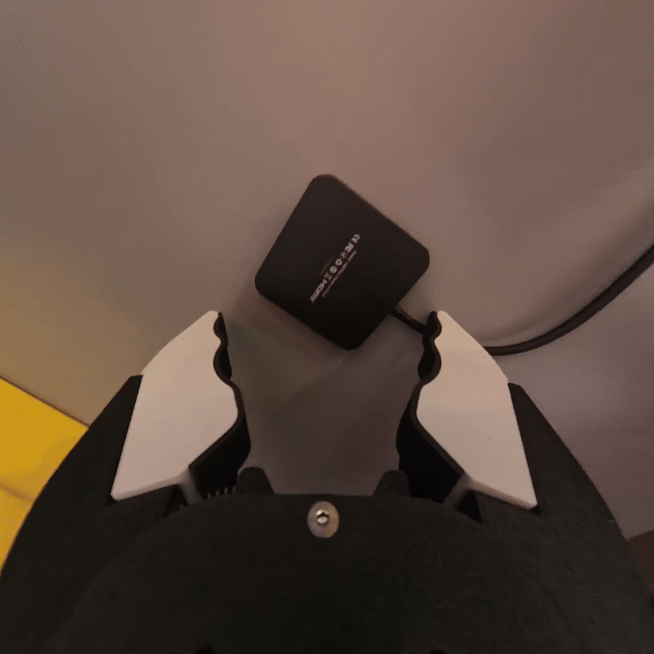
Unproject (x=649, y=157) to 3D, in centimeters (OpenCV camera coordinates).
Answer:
(12.5, -6.6, 10.6)

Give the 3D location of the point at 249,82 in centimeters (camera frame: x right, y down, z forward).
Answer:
(-3.1, -9.7, 10.8)

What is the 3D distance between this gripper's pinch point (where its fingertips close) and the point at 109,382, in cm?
14.8

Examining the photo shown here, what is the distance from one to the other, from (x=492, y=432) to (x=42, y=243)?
0.704 feet

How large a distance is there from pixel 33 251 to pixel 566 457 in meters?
0.236

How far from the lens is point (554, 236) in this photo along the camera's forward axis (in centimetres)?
12.0

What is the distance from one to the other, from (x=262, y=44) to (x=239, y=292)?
0.100 meters

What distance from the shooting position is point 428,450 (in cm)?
6.6

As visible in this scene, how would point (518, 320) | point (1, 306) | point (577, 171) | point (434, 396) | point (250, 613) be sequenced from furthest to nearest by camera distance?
point (1, 306), point (518, 320), point (577, 171), point (434, 396), point (250, 613)

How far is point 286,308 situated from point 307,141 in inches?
2.81

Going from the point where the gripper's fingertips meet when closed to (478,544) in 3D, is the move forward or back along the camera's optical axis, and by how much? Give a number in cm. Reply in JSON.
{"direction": "back", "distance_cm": 9.7}

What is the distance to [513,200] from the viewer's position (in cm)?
11.6

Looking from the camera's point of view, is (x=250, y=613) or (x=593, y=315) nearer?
(x=250, y=613)

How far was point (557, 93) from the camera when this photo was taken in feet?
0.332

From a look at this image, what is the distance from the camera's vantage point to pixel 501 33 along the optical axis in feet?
0.317

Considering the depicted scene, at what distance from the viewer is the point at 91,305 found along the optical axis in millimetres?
154

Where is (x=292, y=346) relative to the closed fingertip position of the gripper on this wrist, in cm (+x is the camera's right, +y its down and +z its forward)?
(-1.8, 2.0, 1.0)

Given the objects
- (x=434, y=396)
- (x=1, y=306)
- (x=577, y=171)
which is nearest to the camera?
(x=434, y=396)

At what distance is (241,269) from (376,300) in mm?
70

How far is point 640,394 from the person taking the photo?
14.6cm

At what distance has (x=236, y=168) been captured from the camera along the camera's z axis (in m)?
0.121

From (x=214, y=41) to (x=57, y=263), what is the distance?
0.132 metres

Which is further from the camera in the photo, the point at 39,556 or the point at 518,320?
the point at 518,320

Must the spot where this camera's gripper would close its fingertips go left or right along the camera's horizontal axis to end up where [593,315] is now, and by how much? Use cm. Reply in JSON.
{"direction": "right", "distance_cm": 12.6}

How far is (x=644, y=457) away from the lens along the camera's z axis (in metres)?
0.162

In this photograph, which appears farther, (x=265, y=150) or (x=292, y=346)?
(x=292, y=346)

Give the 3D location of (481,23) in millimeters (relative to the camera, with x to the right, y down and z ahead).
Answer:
(54, -106, 96)
